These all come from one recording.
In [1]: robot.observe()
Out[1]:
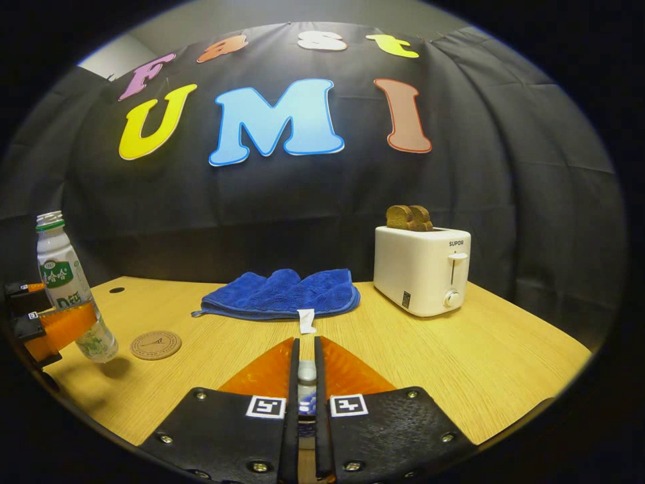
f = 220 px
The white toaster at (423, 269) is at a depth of 332 mm.
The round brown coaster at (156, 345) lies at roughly 219 mm from the camera.
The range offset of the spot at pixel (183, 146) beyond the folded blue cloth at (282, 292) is 103 mm.
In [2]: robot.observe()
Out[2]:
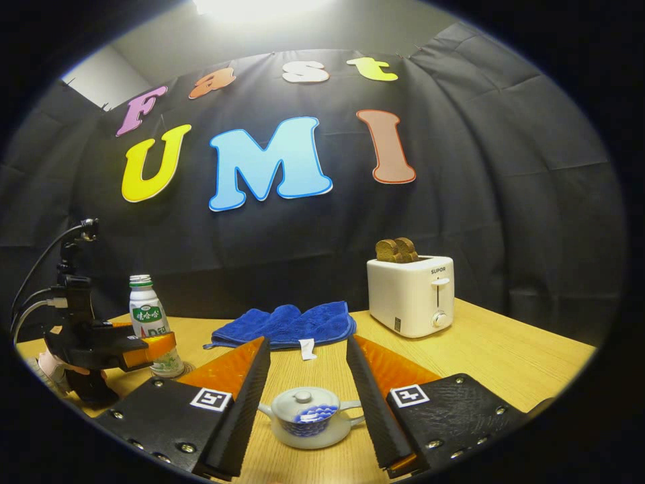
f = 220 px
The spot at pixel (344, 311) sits 507 mm from the camera.
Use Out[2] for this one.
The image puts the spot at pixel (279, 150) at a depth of 630 mm.
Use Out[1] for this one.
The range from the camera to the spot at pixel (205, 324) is 316 mm.
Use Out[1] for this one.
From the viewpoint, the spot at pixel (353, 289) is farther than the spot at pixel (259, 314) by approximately 91 mm.
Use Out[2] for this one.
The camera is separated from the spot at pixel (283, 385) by 249 mm.
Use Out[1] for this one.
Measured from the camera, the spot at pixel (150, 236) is 527 mm away.
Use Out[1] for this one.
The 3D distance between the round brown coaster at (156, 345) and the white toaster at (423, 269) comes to 456 mm.
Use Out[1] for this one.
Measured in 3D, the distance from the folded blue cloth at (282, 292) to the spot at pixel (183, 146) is 579 mm.
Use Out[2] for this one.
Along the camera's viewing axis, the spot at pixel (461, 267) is 610 mm out.
